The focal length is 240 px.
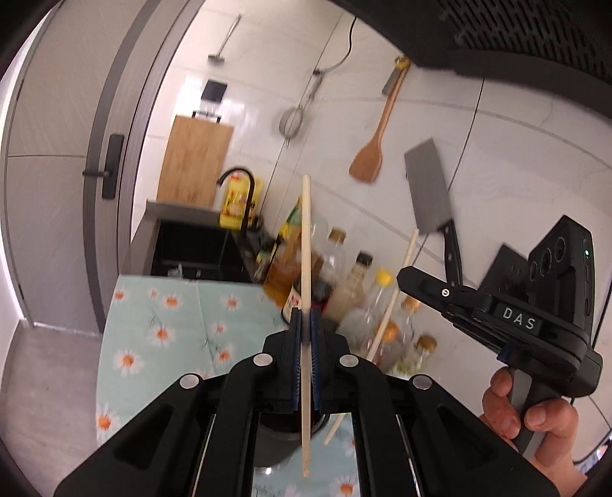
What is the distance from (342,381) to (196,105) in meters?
1.01

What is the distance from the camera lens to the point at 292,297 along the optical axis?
1.808 feet

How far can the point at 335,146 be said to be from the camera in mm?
655

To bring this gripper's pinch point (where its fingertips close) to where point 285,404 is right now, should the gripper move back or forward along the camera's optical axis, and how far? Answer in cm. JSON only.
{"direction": "back", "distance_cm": 6.6}

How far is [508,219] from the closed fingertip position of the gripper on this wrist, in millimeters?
354

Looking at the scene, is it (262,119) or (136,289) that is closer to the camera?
(136,289)

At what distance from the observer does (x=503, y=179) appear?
0.888 ft

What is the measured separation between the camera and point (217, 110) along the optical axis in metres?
0.77

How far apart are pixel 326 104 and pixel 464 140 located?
1.815ft

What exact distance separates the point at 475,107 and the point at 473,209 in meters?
0.21

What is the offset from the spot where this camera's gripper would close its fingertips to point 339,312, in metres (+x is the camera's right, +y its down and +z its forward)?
(0.069, 0.086, 0.361)

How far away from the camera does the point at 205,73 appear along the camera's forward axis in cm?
65.5

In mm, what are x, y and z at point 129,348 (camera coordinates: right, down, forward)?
(-327, 169, 319)

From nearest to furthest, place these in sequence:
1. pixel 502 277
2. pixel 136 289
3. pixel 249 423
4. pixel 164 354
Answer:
pixel 249 423 → pixel 502 277 → pixel 164 354 → pixel 136 289

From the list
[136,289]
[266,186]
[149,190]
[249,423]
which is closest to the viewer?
[249,423]

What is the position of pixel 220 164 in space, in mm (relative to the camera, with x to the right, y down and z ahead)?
(-360, -378, 883)

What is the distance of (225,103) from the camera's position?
2.509 ft

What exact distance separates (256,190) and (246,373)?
983 millimetres

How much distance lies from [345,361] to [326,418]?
18.7 cm

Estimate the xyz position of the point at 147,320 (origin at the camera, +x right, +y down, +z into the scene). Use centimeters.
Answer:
(-33.3, 13.3, 39.7)

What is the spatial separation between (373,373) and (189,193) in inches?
39.43

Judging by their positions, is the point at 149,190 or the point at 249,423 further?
the point at 149,190

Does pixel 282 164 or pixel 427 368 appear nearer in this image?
pixel 427 368

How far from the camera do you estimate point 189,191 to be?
871 mm

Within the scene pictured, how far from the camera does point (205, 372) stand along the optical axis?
1.181 feet

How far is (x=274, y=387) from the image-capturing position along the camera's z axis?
6.9 cm

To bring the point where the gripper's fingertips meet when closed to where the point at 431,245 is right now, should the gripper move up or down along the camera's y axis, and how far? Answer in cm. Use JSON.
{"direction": "up", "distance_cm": 5.5}
